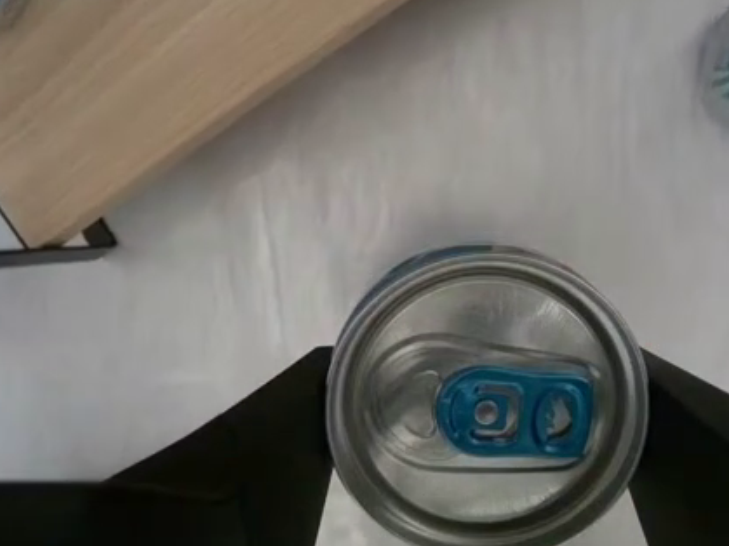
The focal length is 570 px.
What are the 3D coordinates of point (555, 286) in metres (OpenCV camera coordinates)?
(0.029, 0.002, 0.083)

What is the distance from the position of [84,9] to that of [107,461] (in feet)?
0.619

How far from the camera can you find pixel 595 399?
0.271 feet

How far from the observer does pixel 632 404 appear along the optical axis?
0.267ft

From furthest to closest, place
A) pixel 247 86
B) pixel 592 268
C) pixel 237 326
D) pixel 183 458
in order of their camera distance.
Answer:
pixel 237 326 → pixel 592 268 → pixel 247 86 → pixel 183 458

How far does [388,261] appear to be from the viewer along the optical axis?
9.53 inches

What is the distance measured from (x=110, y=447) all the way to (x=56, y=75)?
0.160 m

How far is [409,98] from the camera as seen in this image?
236 millimetres

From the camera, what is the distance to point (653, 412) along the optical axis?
0.079 m

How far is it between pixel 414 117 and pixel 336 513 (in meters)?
0.177

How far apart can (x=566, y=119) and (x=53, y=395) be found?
25.7cm

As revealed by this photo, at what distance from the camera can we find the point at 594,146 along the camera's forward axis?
0.749 ft

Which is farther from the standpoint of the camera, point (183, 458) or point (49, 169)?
point (49, 169)

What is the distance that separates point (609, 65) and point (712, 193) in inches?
2.72

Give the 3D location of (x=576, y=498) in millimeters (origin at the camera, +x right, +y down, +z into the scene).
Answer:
(32, 34, 83)

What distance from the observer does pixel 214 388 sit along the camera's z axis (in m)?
0.256

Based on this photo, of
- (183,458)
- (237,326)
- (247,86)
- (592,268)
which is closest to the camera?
(183,458)

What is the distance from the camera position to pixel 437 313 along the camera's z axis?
8.4cm

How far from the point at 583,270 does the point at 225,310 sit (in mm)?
156

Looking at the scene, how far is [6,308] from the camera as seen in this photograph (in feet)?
0.867

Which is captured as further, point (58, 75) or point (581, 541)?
point (581, 541)

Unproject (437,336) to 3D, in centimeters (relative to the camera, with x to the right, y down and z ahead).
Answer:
(1.1, 1.0, 8.4)

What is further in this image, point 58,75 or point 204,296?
point 204,296
